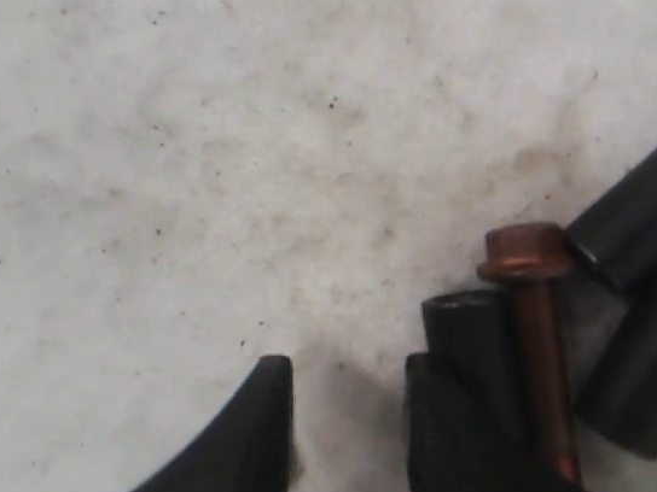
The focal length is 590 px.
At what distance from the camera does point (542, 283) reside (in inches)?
4.59

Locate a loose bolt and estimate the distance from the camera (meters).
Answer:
[536, 321], 0.118 meters

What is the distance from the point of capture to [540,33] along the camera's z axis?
12.6 cm

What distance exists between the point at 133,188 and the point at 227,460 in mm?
85

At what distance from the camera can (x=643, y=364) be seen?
11.2 centimetres

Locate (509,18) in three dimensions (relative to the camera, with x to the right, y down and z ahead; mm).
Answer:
(39, -49, 127)

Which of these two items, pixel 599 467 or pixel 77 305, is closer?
pixel 599 467

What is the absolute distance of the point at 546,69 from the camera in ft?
0.414

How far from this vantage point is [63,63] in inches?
5.77

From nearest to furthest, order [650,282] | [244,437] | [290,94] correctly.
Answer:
1. [244,437]
2. [650,282]
3. [290,94]

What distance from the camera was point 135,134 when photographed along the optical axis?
0.473 feet

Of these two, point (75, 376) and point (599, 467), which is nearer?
point (599, 467)

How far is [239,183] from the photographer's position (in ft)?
0.460

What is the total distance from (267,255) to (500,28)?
73 millimetres

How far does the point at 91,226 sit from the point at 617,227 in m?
0.118

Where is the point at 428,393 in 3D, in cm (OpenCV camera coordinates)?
(1.6, 2.4, 9.8)

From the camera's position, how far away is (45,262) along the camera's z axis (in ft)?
0.492

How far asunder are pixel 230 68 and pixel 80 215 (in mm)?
51
